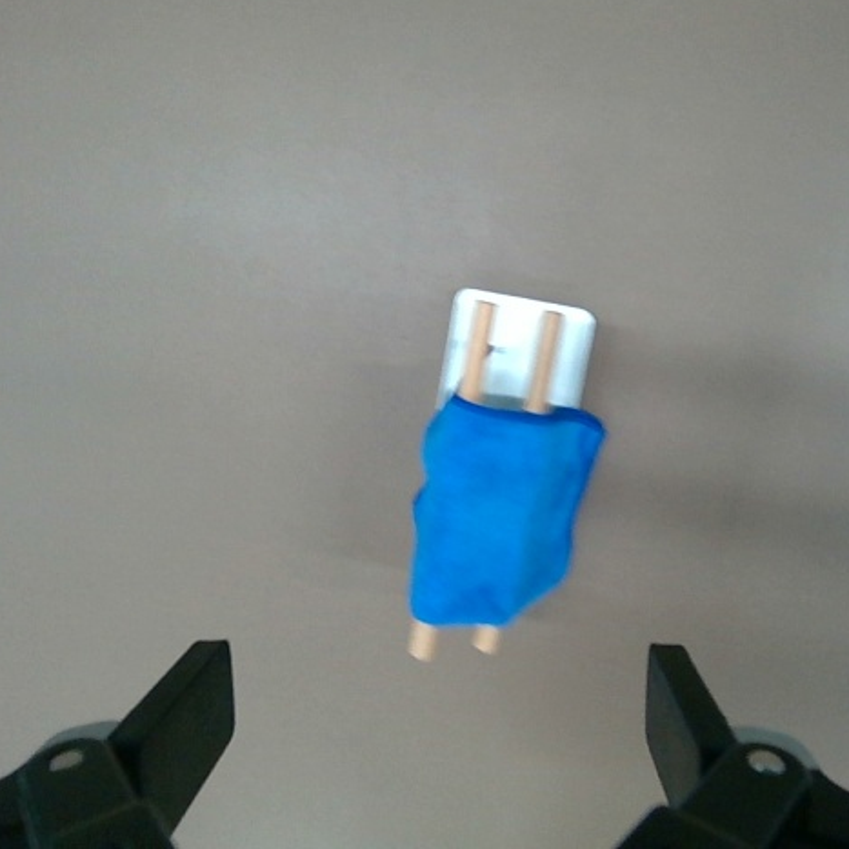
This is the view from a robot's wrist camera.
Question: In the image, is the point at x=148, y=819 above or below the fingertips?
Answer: below

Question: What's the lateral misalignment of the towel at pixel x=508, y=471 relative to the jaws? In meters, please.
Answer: right by 0.025 meters

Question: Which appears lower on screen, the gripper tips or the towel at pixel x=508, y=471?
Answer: the gripper tips

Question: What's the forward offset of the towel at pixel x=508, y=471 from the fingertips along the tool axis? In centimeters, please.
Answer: 28.9 centimeters

